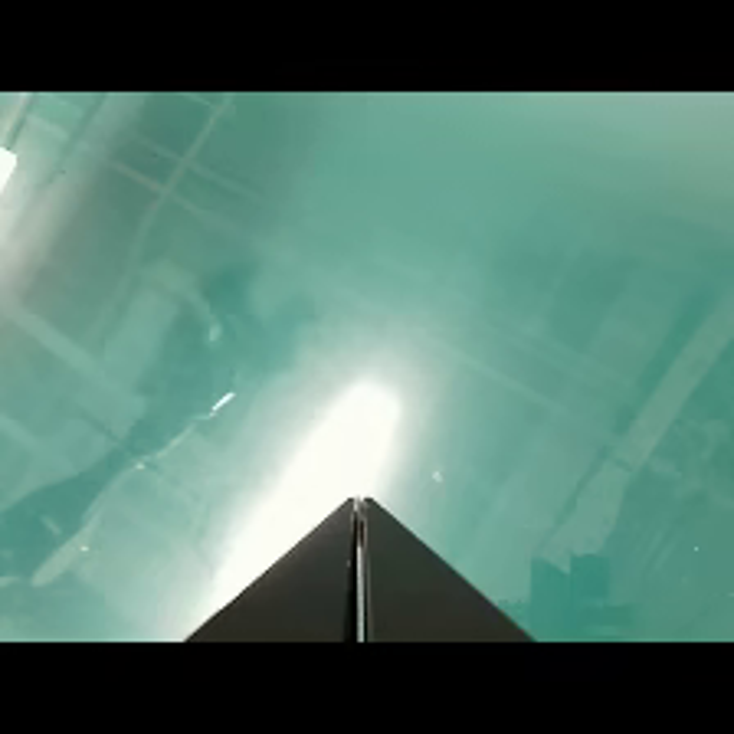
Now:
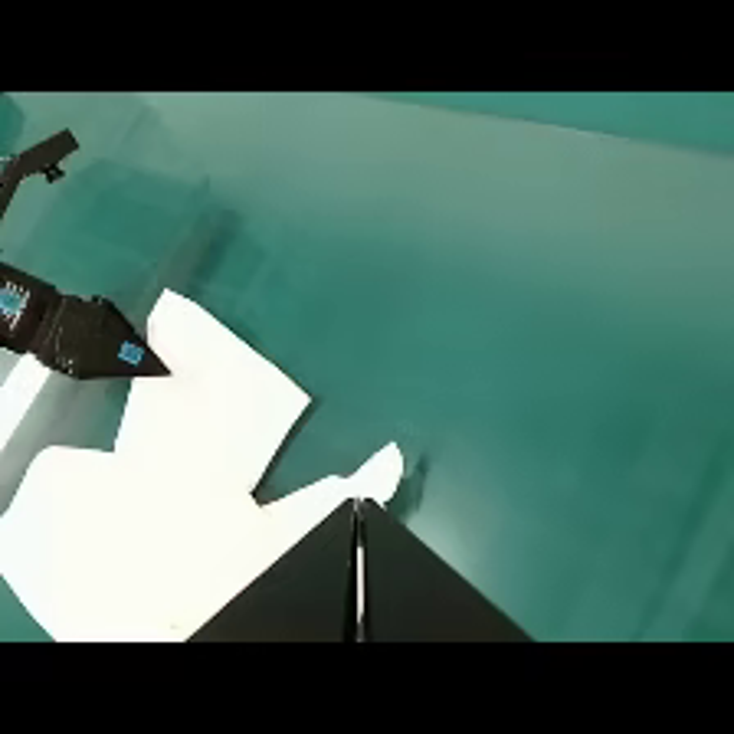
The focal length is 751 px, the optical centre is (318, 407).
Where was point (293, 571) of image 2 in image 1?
on the gripper
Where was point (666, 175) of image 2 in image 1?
out of view
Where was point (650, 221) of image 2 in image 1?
out of view
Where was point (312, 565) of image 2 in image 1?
on the gripper
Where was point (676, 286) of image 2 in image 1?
out of view
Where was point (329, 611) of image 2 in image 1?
on the gripper
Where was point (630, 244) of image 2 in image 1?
out of view
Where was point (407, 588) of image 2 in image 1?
on the gripper
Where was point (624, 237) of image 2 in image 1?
out of view
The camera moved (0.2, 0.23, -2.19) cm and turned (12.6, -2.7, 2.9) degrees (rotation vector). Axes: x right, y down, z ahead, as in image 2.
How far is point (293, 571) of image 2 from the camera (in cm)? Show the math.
Same point in image 1: it moves with the camera, so can't triangulate
Depth by eye ≈ 12.6 cm
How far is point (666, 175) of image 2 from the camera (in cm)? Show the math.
Same point in image 1: out of view, so can't triangulate
Depth by eye ≈ 50.5 cm
